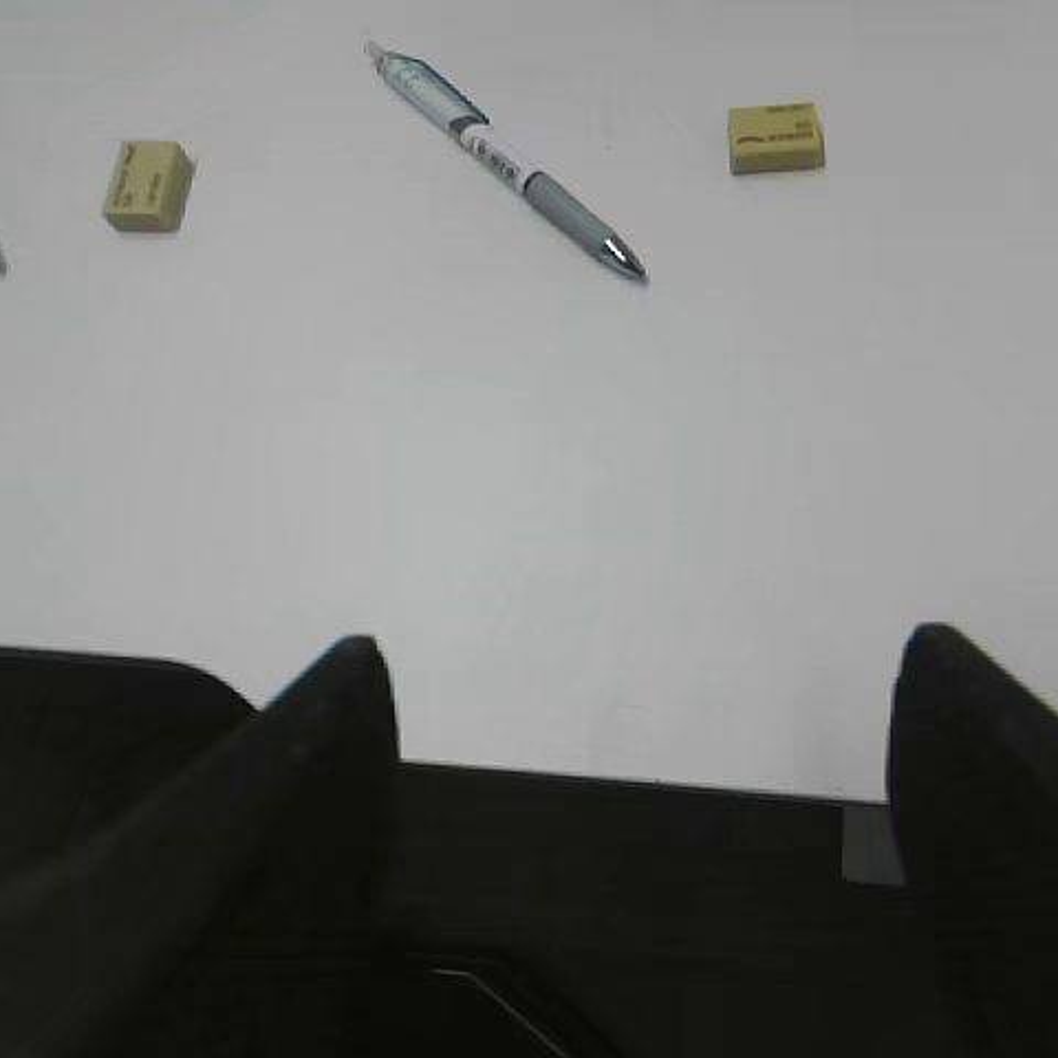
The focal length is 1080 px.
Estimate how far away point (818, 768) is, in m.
0.312
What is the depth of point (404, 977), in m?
0.866
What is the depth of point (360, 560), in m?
0.341
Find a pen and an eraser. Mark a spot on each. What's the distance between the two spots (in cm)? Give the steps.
Pen: at (411, 76), depth ≈ 40.4 cm
Eraser: at (150, 186), depth ≈ 38.5 cm
Gap across the image ≈ 9.9 cm
Depth gap = 40.4 − 38.5 = 1.9 cm
Straight-line distance = √(gap across the image² + depth gap²) = √(9.9² + 1.9²) = 10.1 cm
